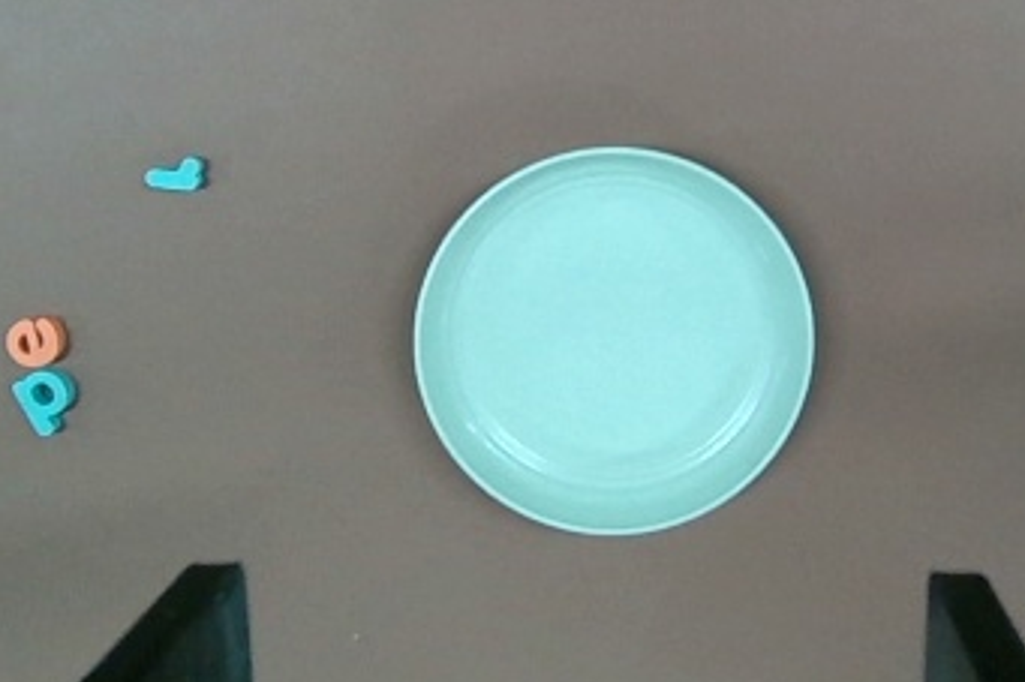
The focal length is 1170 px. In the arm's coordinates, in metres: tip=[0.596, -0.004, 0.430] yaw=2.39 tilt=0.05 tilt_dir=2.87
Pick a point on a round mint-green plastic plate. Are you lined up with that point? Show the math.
Round mint-green plastic plate: pixel (617, 319)
Going straight down, the gripper lands at: (610, 215)
Offset right in the picture ~ 0.002 m
Offset up in the picture ~ -0.054 m
Picture right, in the arm's axes = (cos(yaw), sin(yaw)) = (cos(2.39), sin(2.39)) = (-0.731, 0.683)
Picture up, in the arm's axes = (-sin(yaw), cos(yaw)) = (-0.683, -0.731)
Move = offset right * picture right + offset up * picture up = 0.002 * (-0.731, 0.683) + (-0.054) * (-0.683, -0.731) = (0.035, 0.041) m
Target = tip + move = (0.596, -0.004) + (0.035, 0.041) = (0.631, 0.037) m
Distance to move = sqrt(0.035**2 + 0.041**2) = 0.054 m
Lined up (within 0.02 m)? 0.054 >= 0.02, so no
